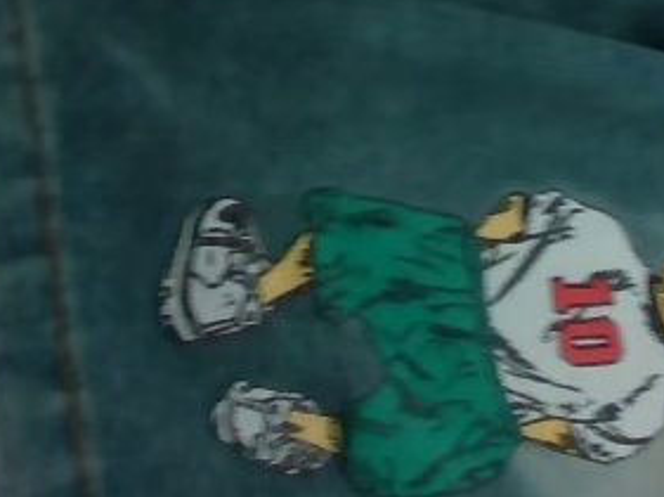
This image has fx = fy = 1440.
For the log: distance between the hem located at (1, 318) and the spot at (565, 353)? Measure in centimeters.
14 centimeters
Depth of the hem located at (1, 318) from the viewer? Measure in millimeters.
227 millimeters
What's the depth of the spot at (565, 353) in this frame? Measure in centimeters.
32 centimeters
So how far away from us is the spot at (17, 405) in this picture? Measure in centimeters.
23 centimeters
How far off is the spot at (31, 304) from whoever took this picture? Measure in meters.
0.23 meters
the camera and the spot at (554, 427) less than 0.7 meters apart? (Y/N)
Y
